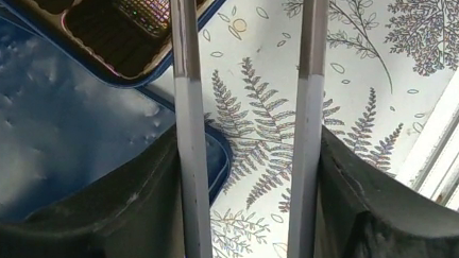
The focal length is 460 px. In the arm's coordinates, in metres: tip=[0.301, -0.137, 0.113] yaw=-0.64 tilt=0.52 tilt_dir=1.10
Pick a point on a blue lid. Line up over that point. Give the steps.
Blue lid: at (23, 129)
Where the gripper would land: (270, 35)
Offset right in the picture ≈ -0.154 m
Offset up in the picture ≈ -0.063 m
Picture right, in the arm's axes = (cos(yaw), sin(yaw)) = (cos(-0.64), sin(-0.64)) = (0.802, -0.597)
Picture up, in the arm's axes = (-sin(yaw), cos(yaw)) = (0.597, 0.802)
Move = offset right × picture right + offset up × picture up = -0.154 × (0.802, -0.597) + (-0.063) × (0.597, 0.802) = (-0.161, 0.041) m
New position = tip + move = (0.301, -0.137) + (-0.161, 0.041) = (0.140, -0.096) m
Distance to move = √((-0.161)² + 0.041²) = 0.166 m
Lined up to begin with (within 0.02 m)? 0.166 ≥ 0.02, so no
